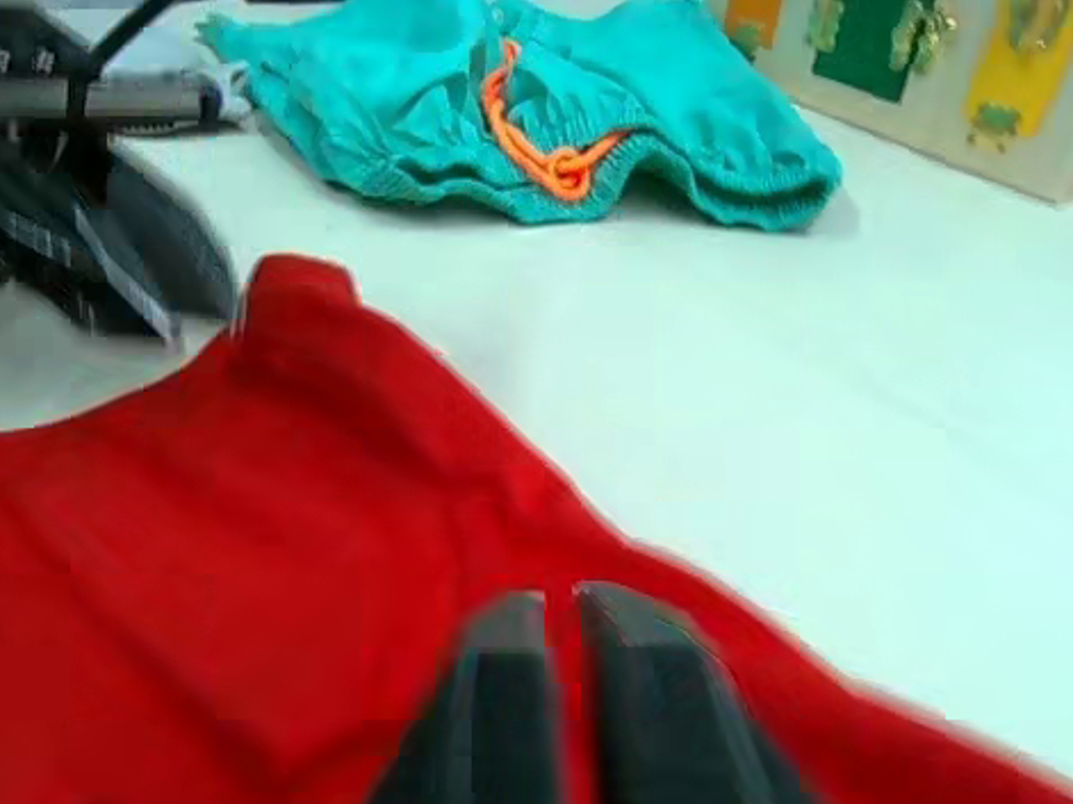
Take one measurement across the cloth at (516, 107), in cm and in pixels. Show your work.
True span ≈ 28.4 cm
Edge pixels: (256, 99), (798, 116)
Span in the image = √((798 − 256)² + (116 − 99)²) = 542 px
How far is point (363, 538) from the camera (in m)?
0.230
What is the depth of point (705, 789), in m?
0.063
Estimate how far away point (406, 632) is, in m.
0.207
